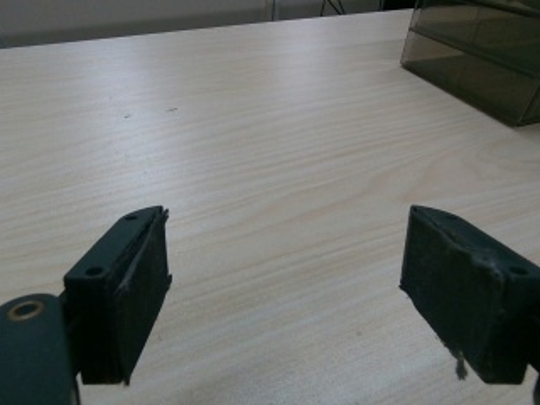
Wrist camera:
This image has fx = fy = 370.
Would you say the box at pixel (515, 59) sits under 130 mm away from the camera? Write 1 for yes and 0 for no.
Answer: 0
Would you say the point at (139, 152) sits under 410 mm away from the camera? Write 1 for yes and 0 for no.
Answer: 1
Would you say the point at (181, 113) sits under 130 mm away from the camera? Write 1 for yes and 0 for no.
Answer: 0
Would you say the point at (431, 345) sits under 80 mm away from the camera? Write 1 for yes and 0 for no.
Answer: 0
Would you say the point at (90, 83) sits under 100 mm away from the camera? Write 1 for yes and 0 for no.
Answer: 0
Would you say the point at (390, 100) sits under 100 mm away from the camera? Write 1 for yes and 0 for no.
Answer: 0
